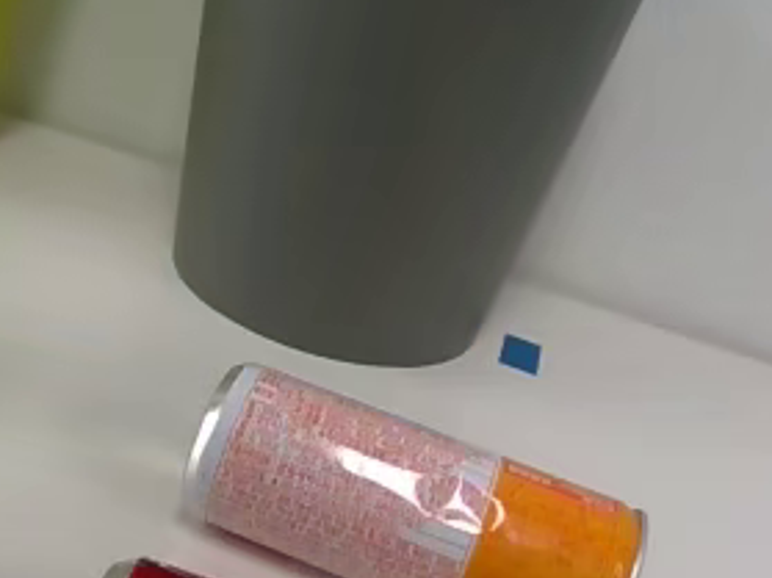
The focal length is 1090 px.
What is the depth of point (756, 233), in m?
0.577
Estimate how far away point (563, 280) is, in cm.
61.9
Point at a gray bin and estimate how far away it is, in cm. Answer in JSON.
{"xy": [397, 37], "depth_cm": 40.5}
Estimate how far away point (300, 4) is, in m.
0.416
